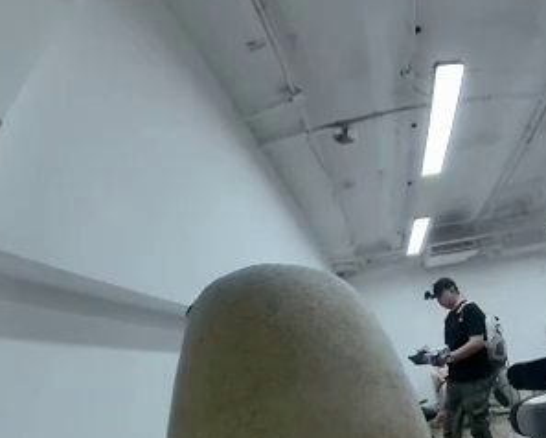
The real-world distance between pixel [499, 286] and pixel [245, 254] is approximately 511.0 cm.
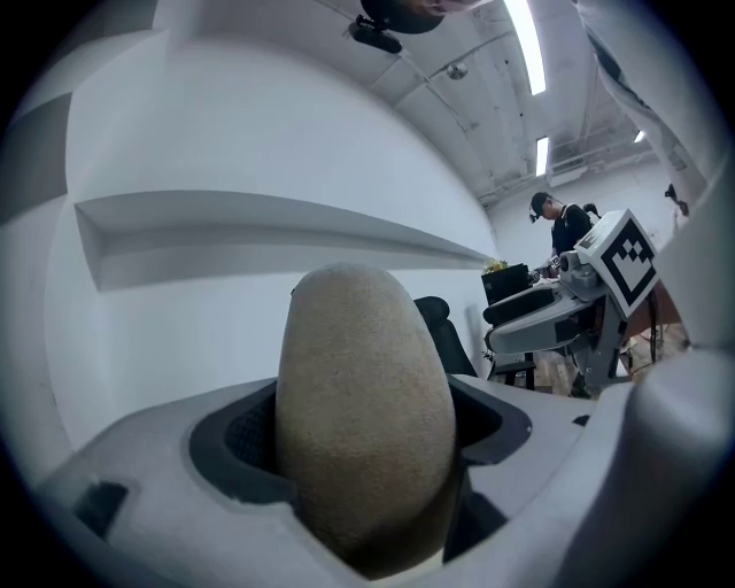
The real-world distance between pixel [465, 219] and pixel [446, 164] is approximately 104.5 cm.
